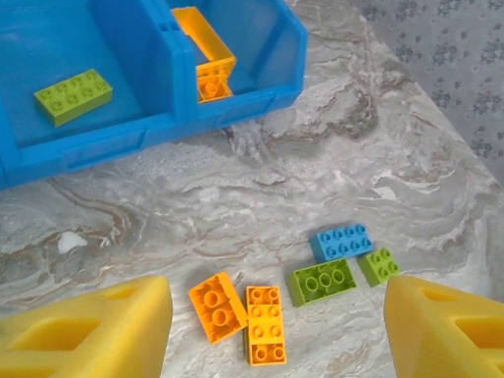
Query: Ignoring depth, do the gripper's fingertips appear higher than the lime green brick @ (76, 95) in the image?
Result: no
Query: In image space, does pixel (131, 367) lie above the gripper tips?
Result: no
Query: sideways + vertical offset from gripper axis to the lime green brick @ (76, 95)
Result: 19.2 cm left, 3.7 cm down
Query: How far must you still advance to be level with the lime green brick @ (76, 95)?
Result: 28.4 cm
